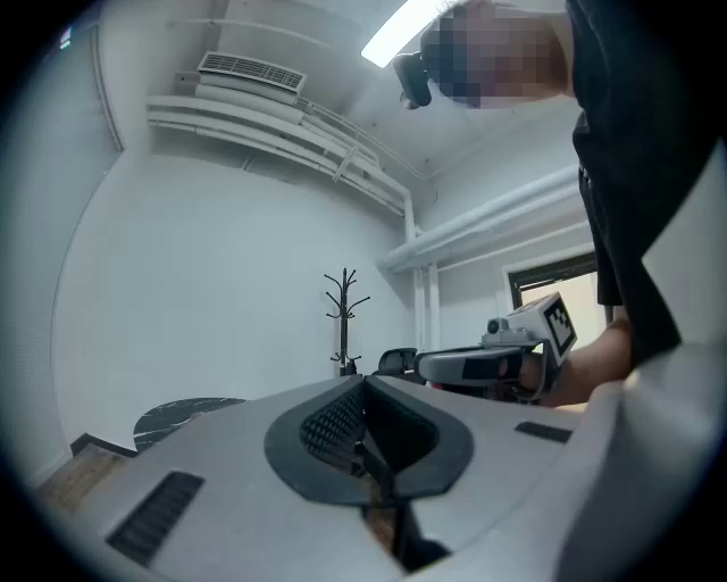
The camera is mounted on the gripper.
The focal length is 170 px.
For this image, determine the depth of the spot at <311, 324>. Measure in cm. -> 141.2 cm
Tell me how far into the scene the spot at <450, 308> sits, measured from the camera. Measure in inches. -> 63.7 in
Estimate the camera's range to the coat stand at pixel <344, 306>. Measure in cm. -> 134.3 cm
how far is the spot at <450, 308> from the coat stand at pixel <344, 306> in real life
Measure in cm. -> 106.1 cm
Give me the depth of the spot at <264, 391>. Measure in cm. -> 109.5 cm
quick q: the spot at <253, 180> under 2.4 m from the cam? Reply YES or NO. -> YES
